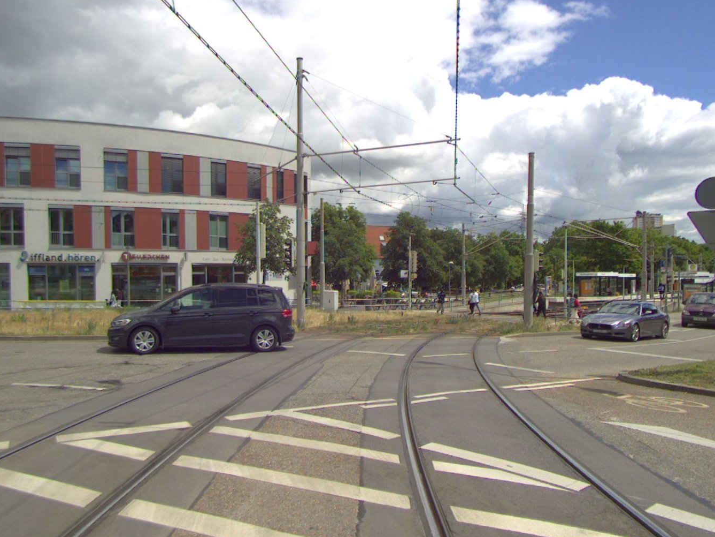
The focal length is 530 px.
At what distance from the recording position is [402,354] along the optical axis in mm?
12842

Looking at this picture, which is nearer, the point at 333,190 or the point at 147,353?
the point at 147,353

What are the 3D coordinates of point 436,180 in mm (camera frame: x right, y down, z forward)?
(2919, -3148, 19967)

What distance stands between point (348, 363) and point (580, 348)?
8.28 meters

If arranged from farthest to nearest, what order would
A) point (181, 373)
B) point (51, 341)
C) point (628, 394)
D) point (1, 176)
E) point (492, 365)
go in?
point (1, 176), point (51, 341), point (492, 365), point (181, 373), point (628, 394)

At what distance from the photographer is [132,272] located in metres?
37.6

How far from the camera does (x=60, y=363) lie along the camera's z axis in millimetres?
10303

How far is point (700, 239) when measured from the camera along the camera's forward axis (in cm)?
1056

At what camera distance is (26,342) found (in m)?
13.6

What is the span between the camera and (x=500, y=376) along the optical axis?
9.98 m

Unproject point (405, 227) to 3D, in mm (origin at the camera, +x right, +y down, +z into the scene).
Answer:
(4632, -3809, 52133)

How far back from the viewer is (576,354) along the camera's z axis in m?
14.1

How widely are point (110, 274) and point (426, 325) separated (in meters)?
24.9

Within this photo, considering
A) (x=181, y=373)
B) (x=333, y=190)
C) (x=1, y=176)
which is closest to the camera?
(x=181, y=373)

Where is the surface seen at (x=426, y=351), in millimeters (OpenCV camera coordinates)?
(1760, 2071, 13742)

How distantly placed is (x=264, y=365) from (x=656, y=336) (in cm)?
1785

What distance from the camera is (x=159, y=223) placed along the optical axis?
3850cm

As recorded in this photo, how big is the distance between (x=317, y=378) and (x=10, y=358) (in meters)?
7.00

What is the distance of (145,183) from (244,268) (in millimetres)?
9323

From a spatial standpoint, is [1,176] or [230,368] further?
[1,176]

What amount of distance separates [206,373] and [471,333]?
41.3 ft

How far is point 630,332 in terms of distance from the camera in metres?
19.7

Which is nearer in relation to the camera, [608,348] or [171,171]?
[608,348]
